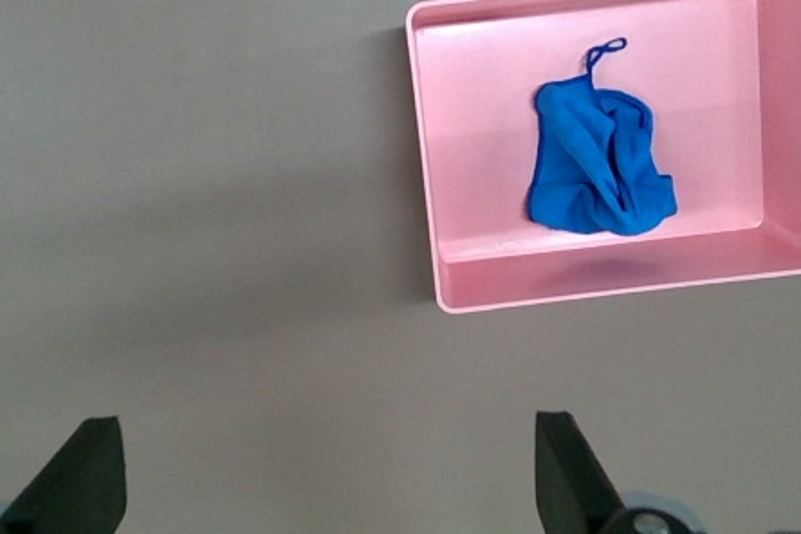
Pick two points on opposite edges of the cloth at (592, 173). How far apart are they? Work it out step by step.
Actual size: about 13.4 cm
Edge pixels: (564, 79), (610, 229)
Size in the image = sqrt((610 - 564)^2 + (229 - 79)^2) = 157 px
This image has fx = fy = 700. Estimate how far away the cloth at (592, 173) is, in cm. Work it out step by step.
Distance = focal length * actual size / size in the image = 700 * 13.4 / 157 = 59.7 cm
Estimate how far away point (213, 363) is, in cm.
66.4
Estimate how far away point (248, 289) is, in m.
0.651
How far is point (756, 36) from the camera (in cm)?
60.7
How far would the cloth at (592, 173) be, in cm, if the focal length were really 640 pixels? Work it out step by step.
Distance = focal length * actual size / size in the image = 640 * 13.4 / 157 = 54.6 cm
